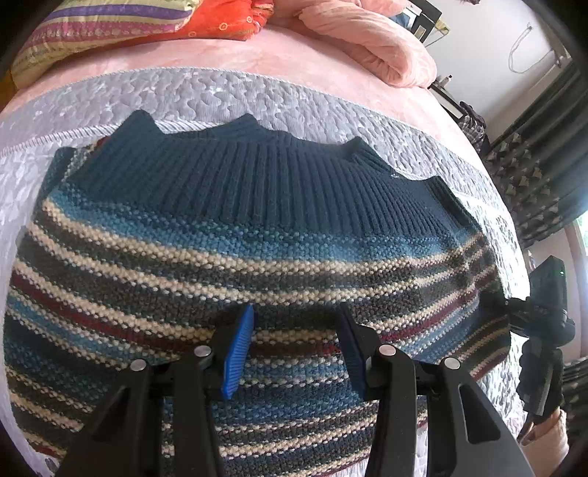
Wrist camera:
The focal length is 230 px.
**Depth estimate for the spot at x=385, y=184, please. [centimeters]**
19.4

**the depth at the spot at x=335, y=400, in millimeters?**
112

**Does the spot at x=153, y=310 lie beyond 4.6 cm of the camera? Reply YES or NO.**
YES.

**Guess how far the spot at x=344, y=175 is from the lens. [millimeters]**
177

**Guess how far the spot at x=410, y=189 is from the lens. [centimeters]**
21.3

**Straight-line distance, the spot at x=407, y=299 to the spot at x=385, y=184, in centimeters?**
11.0

